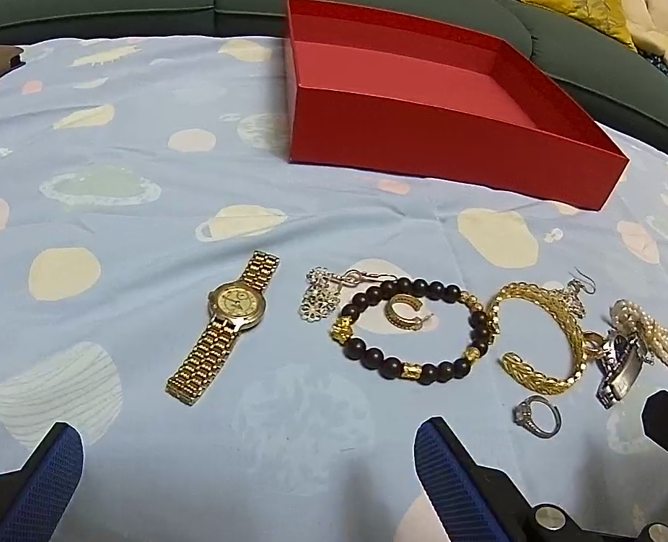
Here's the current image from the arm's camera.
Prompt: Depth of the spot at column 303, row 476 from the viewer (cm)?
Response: 13.8

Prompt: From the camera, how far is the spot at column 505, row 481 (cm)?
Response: 8.6

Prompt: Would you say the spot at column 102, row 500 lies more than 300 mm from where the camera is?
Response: no

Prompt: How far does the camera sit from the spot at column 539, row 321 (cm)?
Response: 20.9

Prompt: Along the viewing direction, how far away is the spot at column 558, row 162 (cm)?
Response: 26.6

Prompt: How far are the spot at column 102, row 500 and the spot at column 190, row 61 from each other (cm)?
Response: 35.2

